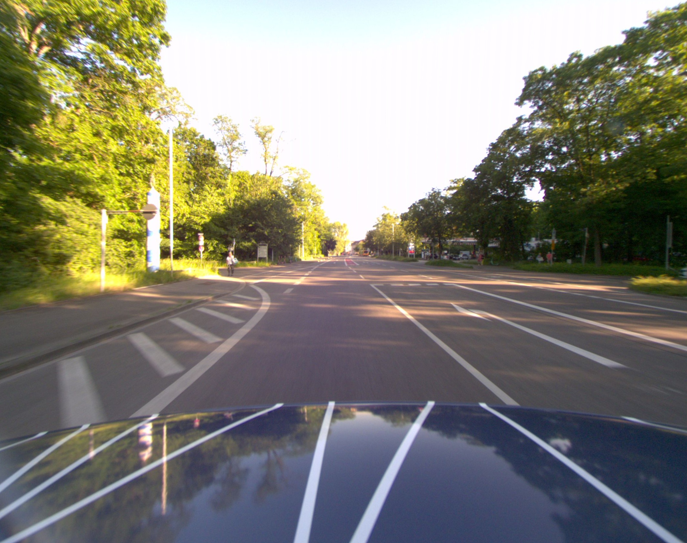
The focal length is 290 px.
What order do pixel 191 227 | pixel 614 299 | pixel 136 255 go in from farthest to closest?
pixel 191 227 > pixel 136 255 > pixel 614 299

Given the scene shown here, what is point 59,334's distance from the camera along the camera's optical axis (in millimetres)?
5941

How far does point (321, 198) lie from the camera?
237ft

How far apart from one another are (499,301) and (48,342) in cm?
1177

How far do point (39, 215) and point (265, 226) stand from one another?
26123mm

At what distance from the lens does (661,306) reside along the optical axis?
10070 millimetres

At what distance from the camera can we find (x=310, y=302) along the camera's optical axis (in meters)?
9.99

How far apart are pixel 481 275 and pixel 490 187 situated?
1696 cm

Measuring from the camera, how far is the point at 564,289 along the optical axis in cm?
1451

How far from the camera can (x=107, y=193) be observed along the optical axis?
1519 centimetres

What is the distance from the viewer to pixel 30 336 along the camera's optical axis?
5657 mm

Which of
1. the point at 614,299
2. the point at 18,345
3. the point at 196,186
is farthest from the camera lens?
the point at 196,186

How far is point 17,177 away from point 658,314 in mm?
19381

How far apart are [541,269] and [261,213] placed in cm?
2968

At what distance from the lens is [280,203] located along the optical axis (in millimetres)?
33092

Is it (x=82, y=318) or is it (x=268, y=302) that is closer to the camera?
(x=82, y=318)

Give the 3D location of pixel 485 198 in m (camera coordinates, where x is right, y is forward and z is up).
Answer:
(16.77, 35.14, 8.68)

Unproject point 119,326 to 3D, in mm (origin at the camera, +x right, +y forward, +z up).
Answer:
(-5220, 6697, -1271)

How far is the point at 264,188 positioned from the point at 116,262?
73.3 ft

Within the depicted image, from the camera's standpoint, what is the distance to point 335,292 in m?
12.3

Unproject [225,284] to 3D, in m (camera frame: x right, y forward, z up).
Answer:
(-6.19, 15.14, -0.68)

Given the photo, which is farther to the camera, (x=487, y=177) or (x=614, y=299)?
(x=487, y=177)

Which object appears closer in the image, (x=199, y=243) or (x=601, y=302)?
(x=601, y=302)
